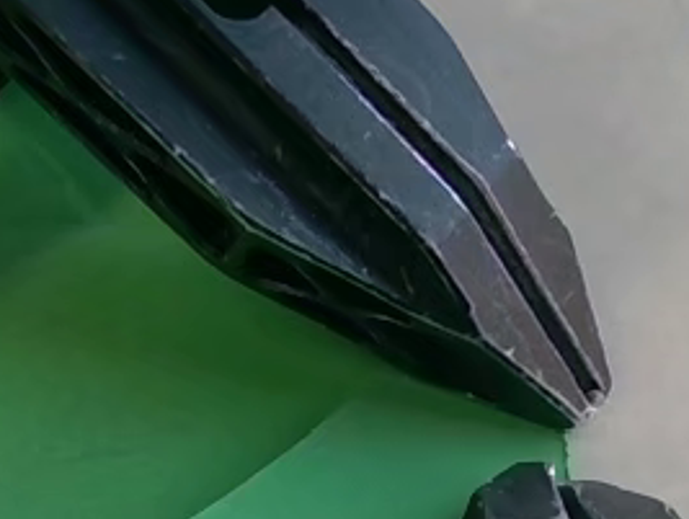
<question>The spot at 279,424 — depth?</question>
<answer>0.110 m.</answer>
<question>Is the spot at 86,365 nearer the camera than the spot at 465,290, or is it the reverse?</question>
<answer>The spot at 465,290.</answer>
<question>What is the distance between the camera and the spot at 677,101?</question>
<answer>0.133 m.</answer>
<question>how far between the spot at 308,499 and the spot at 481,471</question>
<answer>0.018 m.</answer>
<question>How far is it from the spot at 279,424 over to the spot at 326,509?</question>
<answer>0.013 m.</answer>
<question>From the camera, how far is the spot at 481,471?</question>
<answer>0.103 m.</answer>
